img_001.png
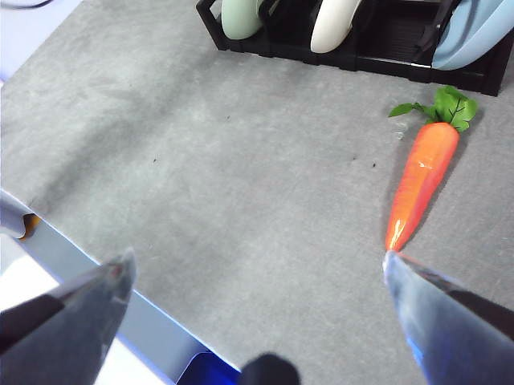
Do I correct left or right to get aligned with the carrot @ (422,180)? Right for the carrot @ (422,180).
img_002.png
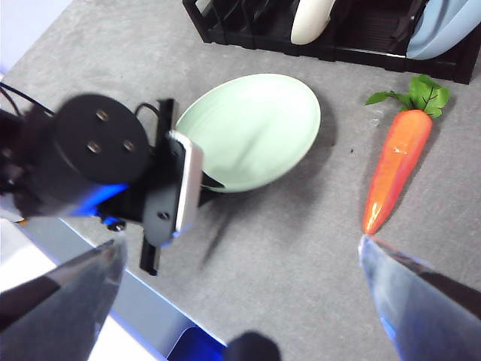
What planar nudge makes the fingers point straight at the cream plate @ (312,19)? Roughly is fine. The offset is 76 mm to the right and 102 mm up.
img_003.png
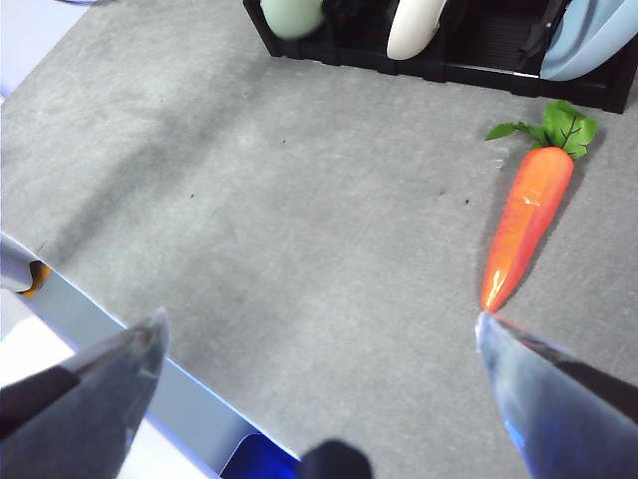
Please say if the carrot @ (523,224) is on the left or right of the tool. It's right for the carrot @ (523,224).
